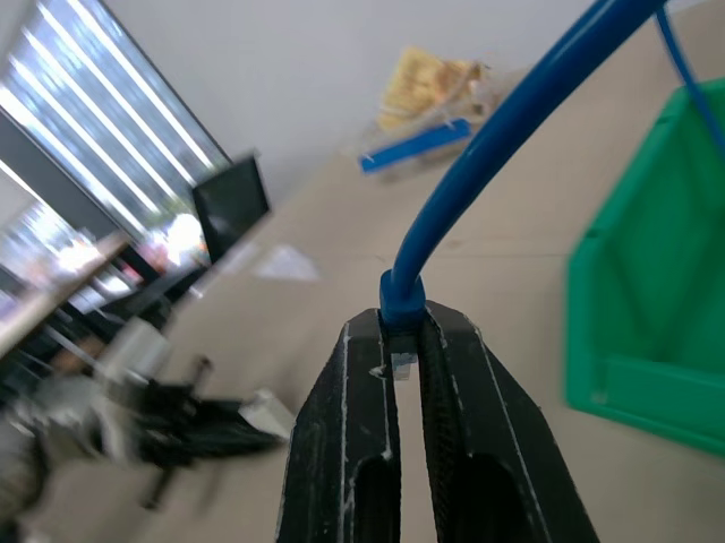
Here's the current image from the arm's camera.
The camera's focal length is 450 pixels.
what depth is the spot at pixel x=446, y=401 at Its depth is about 6.5 centimeters.
How far is the spot at pixel x=446, y=401 from the spot at pixel x=437, y=487? Straight line: 1.3 centimeters.
Estimate depth: the spot at pixel x=677, y=336. That's 20.9 centimeters.
